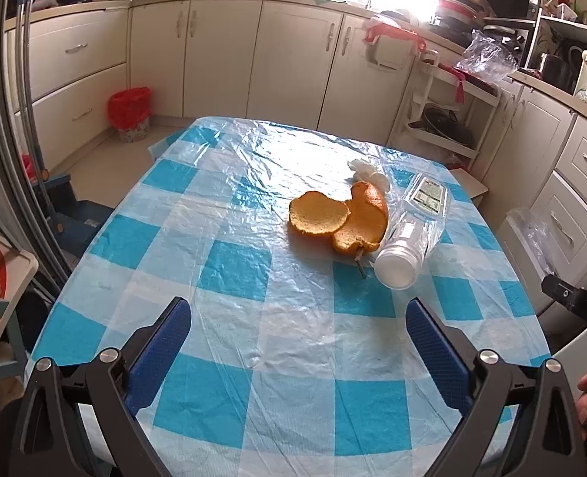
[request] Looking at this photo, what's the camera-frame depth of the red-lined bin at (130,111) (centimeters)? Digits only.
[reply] 100.8
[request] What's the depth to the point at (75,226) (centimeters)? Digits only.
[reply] 63.3
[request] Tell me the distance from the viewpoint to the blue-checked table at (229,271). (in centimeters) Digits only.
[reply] 21.4
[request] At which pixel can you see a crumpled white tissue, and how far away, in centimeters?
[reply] (368,171), 34.7 centimetres
